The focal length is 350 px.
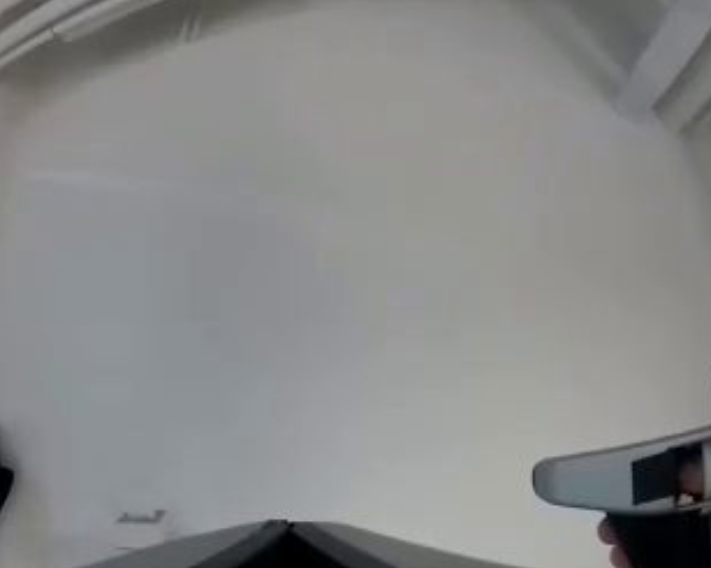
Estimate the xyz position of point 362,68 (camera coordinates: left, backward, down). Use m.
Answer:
(-0.045, -1.124, -0.714)

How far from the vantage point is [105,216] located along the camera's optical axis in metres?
1.002

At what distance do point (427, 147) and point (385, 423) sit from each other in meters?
0.755

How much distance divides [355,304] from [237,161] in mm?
579

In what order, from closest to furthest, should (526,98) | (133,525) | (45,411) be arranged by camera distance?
(133,525), (45,411), (526,98)

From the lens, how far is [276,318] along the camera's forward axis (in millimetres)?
865

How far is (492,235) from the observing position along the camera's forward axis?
91.9 centimetres

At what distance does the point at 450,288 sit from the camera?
87.6 centimetres

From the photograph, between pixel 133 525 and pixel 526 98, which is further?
pixel 526 98

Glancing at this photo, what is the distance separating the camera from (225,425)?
781mm

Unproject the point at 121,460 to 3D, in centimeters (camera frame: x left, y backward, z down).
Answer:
(64.2, -74.6, 47.9)

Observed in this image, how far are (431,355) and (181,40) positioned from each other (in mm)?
1569

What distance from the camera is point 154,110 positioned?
1139 mm

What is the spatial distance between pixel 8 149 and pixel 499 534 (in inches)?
97.04

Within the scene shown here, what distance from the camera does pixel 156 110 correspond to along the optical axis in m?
1.137

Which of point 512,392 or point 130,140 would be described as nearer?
point 512,392

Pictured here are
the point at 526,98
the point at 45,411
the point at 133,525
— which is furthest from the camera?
the point at 526,98

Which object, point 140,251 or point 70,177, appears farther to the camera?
point 70,177

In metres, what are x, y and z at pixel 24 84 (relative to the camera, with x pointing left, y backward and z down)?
(1.663, -1.290, -1.193)

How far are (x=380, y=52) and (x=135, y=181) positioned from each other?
934mm

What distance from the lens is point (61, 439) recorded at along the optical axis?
76.1 centimetres

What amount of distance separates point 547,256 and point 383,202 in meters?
0.446

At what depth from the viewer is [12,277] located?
963mm
